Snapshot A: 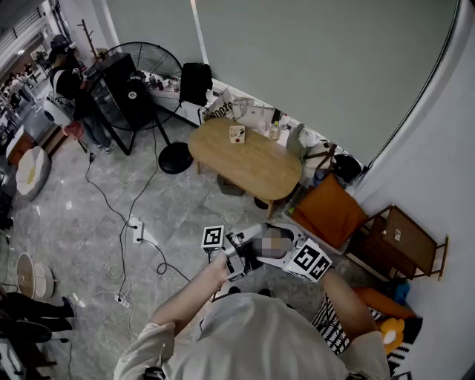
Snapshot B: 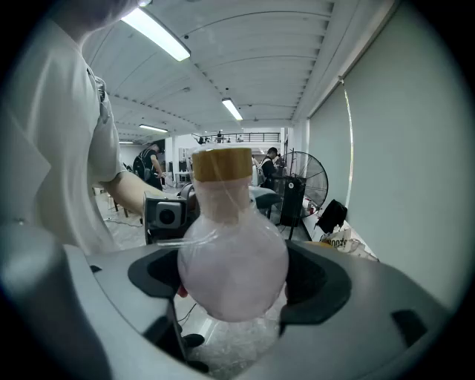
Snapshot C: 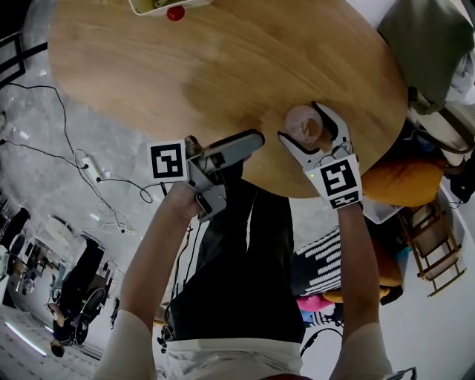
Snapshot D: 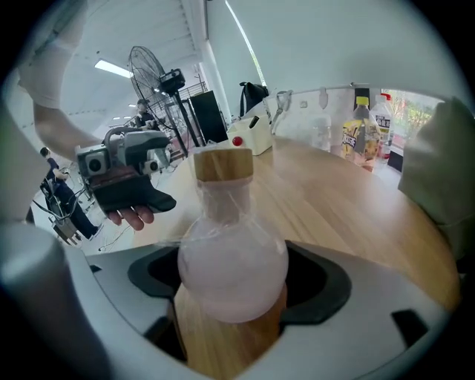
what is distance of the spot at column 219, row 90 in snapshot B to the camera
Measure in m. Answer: It's 2.13 metres away.
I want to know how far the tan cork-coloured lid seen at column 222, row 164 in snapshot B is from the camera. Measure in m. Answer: I'd estimate 0.07 metres.
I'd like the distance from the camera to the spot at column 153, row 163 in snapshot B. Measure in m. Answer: Close to 1.63 metres.
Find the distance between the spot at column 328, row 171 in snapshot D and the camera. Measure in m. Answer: Its depth is about 0.19 metres.
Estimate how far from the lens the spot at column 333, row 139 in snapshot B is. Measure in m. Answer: About 1.54 metres from the camera.
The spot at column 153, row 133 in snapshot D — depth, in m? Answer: Around 0.09 metres.
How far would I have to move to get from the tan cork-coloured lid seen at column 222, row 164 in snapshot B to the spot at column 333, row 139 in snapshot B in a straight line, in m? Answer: My estimate is 2.40 metres.
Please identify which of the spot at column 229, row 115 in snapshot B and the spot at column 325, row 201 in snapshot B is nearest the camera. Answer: the spot at column 325, row 201 in snapshot B
